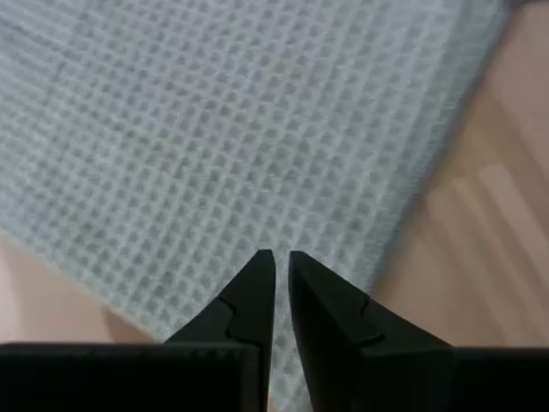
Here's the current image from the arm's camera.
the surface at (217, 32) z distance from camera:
18 centimetres
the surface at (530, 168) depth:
15 centimetres
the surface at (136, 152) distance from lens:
18 centimetres
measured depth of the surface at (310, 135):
17 centimetres
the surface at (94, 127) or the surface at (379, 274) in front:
the surface at (379, 274)
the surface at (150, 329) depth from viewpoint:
16 centimetres
